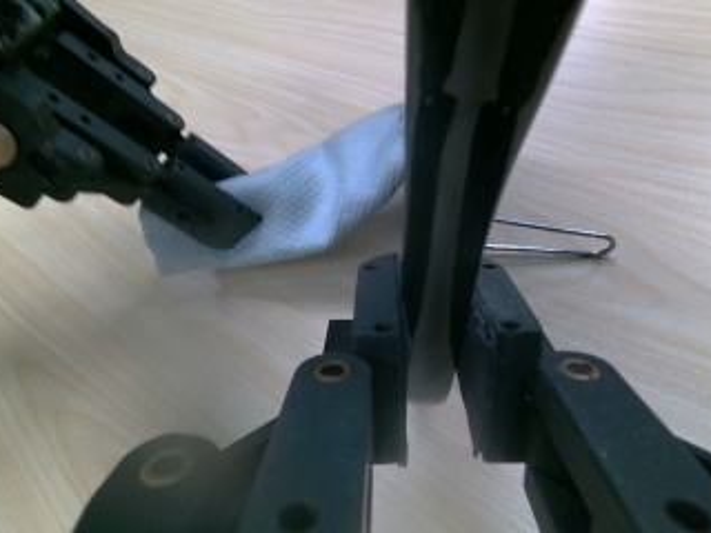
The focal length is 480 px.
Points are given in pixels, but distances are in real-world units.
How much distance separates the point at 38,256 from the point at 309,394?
273 millimetres

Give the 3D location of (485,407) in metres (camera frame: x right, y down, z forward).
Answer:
(0.021, 0.023, 0.076)

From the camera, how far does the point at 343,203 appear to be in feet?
0.654

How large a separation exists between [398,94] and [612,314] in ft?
0.594

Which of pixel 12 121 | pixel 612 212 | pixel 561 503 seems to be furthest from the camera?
pixel 612 212

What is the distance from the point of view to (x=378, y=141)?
8.14 inches

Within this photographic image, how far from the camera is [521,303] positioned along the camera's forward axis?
0.081 m

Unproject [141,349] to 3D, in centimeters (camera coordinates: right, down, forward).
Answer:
(-9.5, 3.7, 22.1)

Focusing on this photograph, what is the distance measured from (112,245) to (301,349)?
0.447 ft

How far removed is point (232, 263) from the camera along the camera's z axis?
0.211 meters

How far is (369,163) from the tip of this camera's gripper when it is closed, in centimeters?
10.4

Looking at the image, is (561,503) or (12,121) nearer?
(561,503)

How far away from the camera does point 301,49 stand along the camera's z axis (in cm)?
35.1

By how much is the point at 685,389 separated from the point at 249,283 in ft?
0.590

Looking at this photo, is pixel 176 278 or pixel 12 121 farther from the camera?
pixel 176 278

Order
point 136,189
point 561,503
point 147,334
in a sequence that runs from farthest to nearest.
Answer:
point 147,334 > point 136,189 > point 561,503

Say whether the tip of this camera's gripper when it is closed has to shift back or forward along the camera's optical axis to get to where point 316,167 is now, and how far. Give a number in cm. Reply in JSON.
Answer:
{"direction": "forward", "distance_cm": 9.2}

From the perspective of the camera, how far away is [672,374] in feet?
0.526

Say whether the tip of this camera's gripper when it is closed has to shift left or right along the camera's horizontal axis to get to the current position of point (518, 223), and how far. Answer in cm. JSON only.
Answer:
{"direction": "right", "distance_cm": 5.8}

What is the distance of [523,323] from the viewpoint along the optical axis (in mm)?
75

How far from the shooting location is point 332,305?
8.31 inches

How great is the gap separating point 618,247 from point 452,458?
11.1 centimetres

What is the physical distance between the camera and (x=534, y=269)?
198 mm

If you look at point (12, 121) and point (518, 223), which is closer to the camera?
point (12, 121)

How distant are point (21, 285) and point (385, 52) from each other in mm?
257

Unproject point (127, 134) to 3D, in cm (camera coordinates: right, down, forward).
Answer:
(-8.9, -5.2, 19.4)

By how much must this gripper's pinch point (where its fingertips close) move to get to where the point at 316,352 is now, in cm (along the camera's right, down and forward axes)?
(-3.1, 2.9, 8.8)
